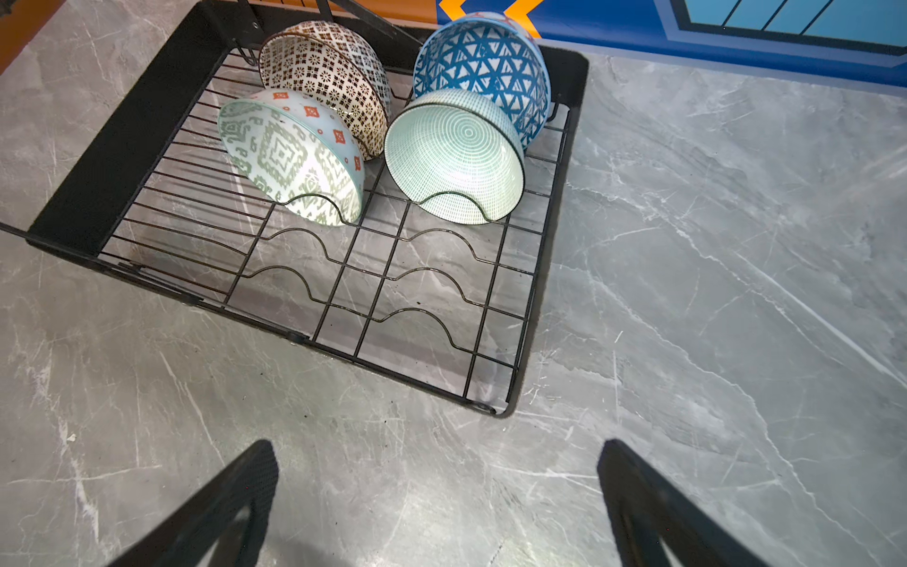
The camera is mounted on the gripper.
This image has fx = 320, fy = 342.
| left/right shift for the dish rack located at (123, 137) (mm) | left: 303 |
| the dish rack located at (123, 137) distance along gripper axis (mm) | 270 |
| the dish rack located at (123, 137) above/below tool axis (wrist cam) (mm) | up: 59 |
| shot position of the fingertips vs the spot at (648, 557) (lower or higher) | higher |
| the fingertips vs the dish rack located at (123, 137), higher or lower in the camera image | lower |
